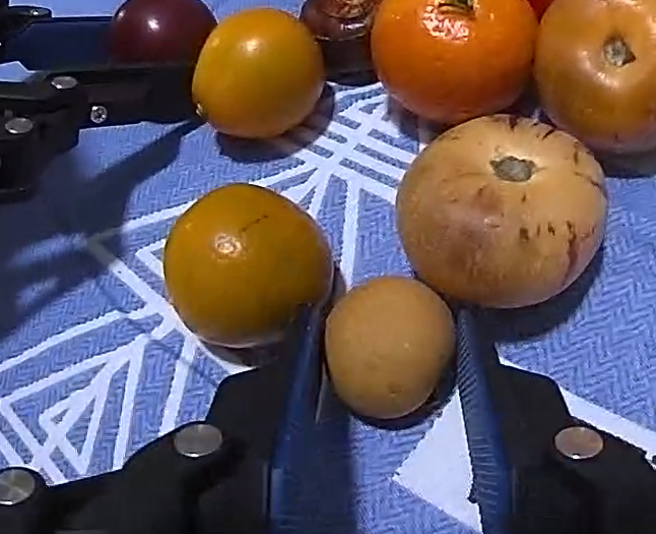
The estimated depth of the small tan fruit seen at (390,348) from the camera is 4.6 inches.
Comparing the spot at (75,50) with the spot at (23,128), the nearer to the camera is the spot at (23,128).
The estimated depth of the spot at (347,149) from the camera is 7.0 inches.
The small tan fruit seen at (390,348) and the spot at (335,60) sit about 4.0 inches from each other.
From where the picture was taken, the spot at (549,31) is about 5.4 inches away.
From the lens, the spot at (312,358) is about 4.4 inches away.
